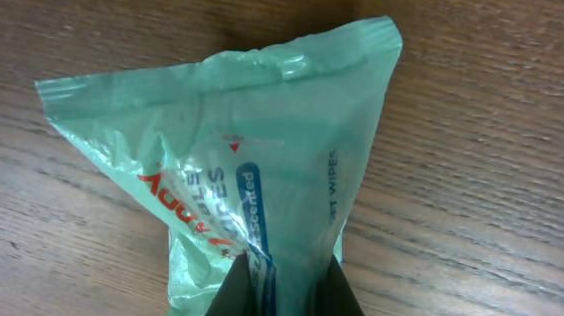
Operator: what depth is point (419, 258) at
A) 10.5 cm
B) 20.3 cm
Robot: A
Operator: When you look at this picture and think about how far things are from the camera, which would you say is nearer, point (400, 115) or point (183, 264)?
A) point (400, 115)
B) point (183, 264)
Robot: A
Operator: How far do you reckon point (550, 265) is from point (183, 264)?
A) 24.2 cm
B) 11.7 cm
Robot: B
